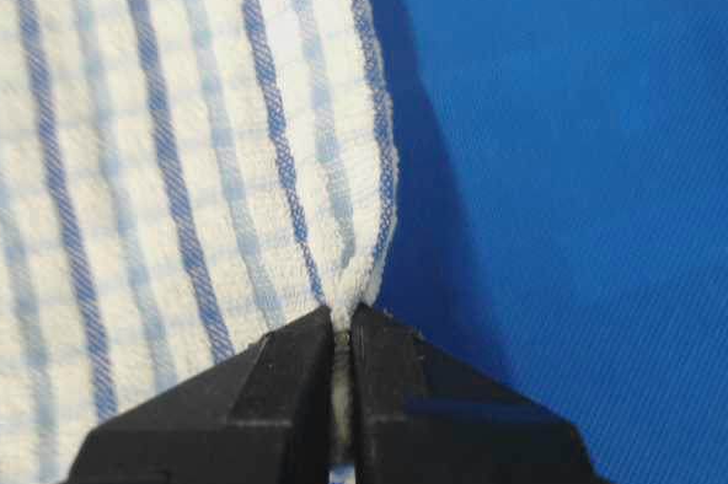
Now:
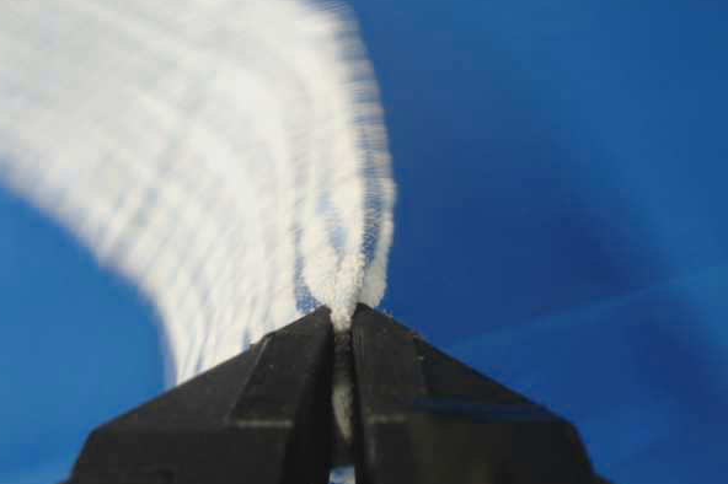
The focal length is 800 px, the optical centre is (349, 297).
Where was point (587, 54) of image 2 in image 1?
out of view
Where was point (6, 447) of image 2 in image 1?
out of view
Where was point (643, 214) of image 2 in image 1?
out of view
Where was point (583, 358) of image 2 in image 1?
[698, 107]
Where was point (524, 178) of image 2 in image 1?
out of view
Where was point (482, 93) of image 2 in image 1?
out of view
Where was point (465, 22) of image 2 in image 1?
out of view
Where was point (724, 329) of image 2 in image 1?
out of view
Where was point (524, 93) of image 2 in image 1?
out of view
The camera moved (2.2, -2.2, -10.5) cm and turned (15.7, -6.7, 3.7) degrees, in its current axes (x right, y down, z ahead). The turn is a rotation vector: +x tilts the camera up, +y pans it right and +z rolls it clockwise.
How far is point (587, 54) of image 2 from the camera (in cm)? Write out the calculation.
Same point in image 1: out of view, so can't triangulate
Estimated depth ≈ 36.5 cm
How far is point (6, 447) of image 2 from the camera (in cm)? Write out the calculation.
Same point in image 1: out of view, so can't triangulate
Estimated depth ≈ 31.9 cm
